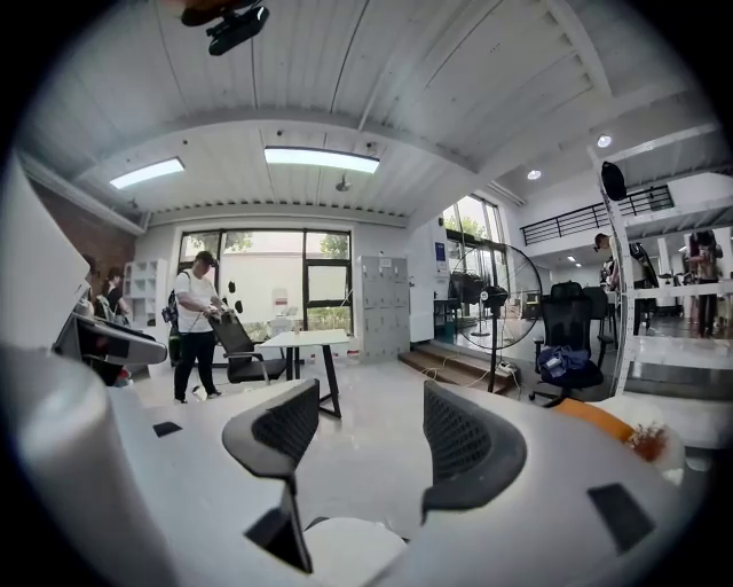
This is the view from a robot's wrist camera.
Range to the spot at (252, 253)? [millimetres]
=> 3099 millimetres
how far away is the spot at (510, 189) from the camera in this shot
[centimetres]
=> 574 centimetres
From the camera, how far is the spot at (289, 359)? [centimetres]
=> 147 centimetres
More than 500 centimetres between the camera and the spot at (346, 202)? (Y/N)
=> N
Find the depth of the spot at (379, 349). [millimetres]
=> 3172 millimetres
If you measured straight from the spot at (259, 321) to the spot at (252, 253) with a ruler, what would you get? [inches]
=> 54 inches
